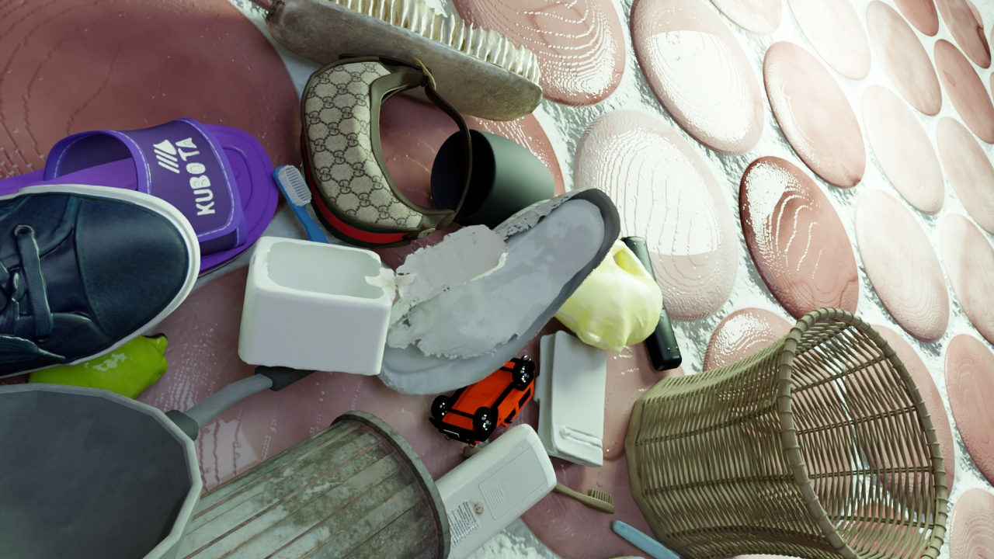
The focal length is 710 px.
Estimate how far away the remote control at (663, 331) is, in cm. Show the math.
Edges: (627, 236), (669, 370)
True size parallel to the image plane: about 15.2 cm
Apparent size = sqrt((669 - 627)^2 + (370 - 236)^2) = 140 px
Distance = focal length * true size / apparent size = 710 * 15.2 / 140 = 77.1 cm
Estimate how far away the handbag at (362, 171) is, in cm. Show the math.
Edges: (385, 57), (385, 246)
True size parallel to the image plane: about 15.8 cm
Apparent size = 246 - 57 = 189 px
Distance = focal length * true size / apparent size = 710 * 15.8 / 189 = 59.4 cm
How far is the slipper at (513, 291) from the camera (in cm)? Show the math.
Edges: (398, 392), (606, 196)
True size parallel to the image plane: about 24.0 cm
Apparent size = sqrt((606 - 398)^2 + (392 - 196)^2) = 286 px
Distance = focal length * true size / apparent size = 710 * 24.0 / 286 = 59.6 cm
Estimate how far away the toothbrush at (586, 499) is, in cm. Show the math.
Edges: (464, 446), (614, 505)
True size parallel to the image plane: about 13.9 cm
Apparent size = sqrt((614 - 464)^2 + (505 - 446)^2) = 161 px
Distance = focal length * true size / apparent size = 710 * 13.9 / 161 = 61.3 cm
